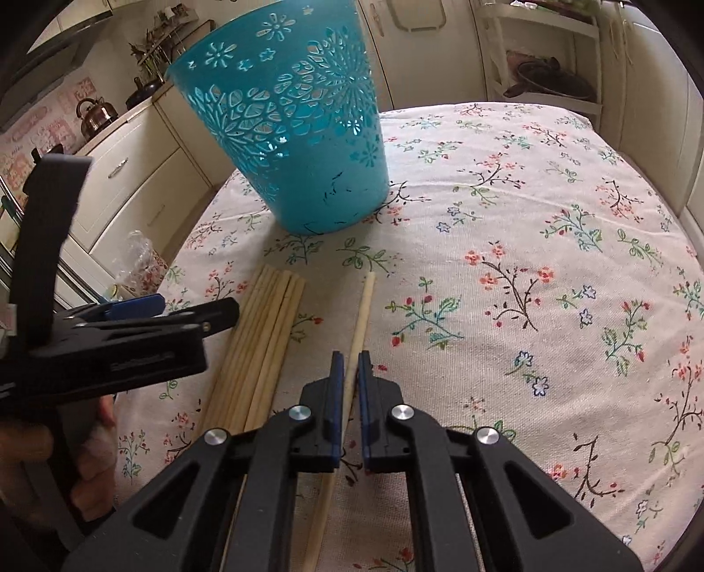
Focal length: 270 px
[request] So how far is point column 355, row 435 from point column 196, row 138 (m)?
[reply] Best guess: 1.550m.
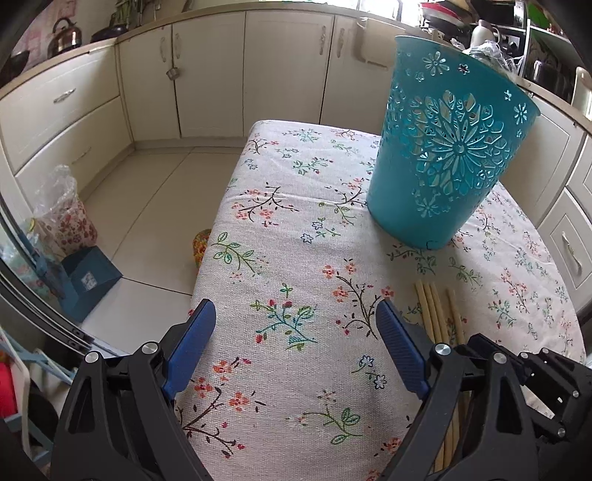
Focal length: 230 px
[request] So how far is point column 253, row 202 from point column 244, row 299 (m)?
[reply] Best guess: 0.092m.
